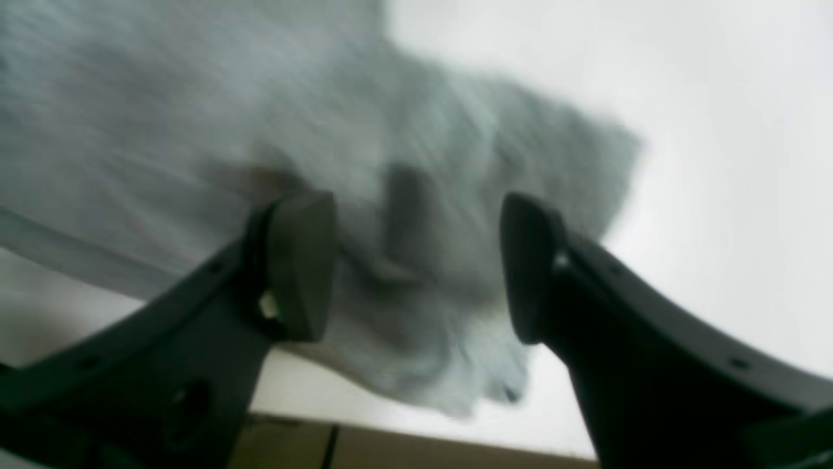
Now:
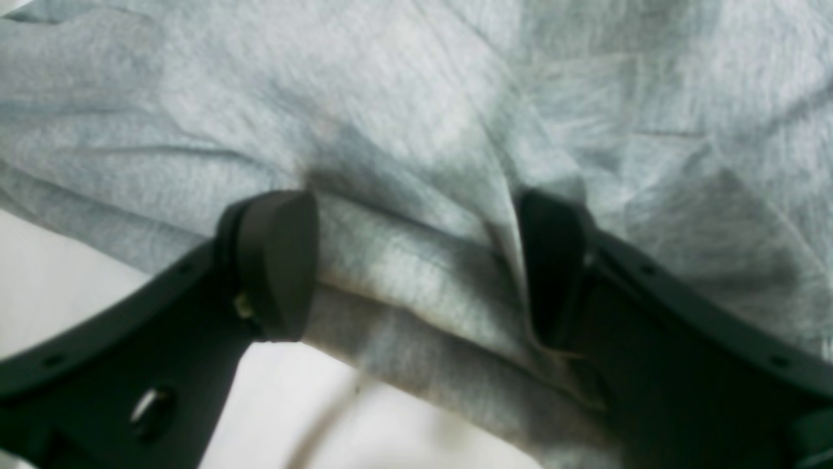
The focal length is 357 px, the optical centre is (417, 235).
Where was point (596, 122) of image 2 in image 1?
out of view
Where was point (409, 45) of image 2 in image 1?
out of view
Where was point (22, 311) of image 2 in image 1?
out of view
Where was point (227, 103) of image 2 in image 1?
out of view
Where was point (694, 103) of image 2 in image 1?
out of view
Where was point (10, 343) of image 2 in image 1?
out of view
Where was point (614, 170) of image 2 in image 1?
out of view
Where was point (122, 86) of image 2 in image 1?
out of view
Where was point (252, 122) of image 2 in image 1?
out of view
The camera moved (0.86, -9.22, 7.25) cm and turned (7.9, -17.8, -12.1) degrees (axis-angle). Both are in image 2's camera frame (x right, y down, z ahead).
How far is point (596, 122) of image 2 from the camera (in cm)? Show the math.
In image 1: out of view, so can't triangulate
Depth ≈ 9.8 cm
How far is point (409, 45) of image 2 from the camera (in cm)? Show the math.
In image 1: out of view, so can't triangulate
Depth ≈ 10.4 cm
